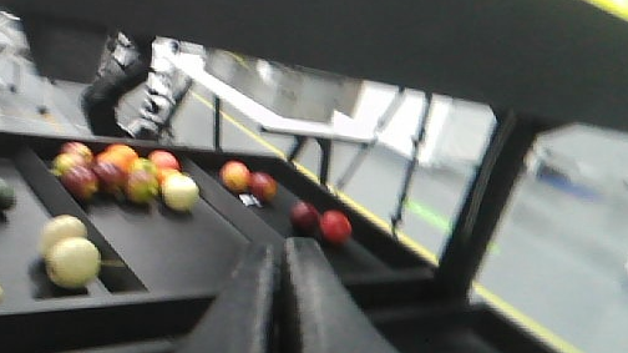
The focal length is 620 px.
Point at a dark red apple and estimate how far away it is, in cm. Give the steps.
Pixel: (110, 174)
Edge pixels: (104, 161), (117, 192)
Span in pixels = √((117 - 104)² + (192 - 161)²) = 34 px
True span ≈ 7.5 cm
Depth = focal length · true span / span in pixels = 620 · 7.5 / 34 = 136.8 cm
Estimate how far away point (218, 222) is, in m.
1.44
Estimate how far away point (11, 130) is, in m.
1.39
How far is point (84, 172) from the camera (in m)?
1.31
